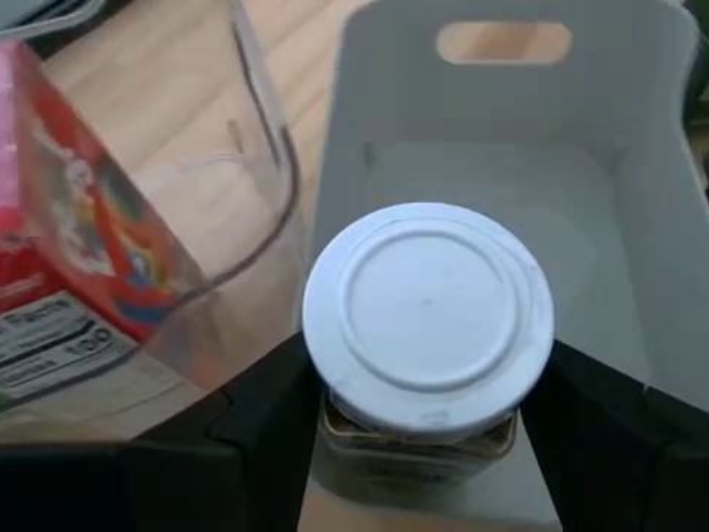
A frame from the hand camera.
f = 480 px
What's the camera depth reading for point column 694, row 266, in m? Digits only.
0.167

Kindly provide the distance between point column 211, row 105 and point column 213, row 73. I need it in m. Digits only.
0.031

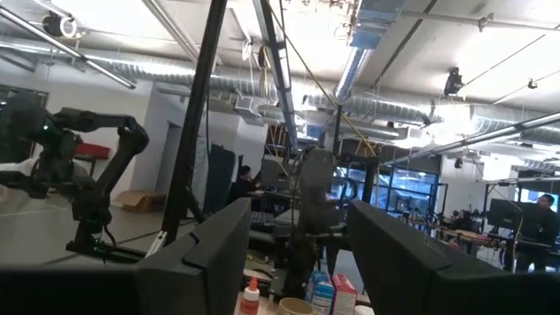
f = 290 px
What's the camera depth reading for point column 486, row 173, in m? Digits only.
4.736

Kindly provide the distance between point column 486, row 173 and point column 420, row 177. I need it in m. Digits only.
1.048

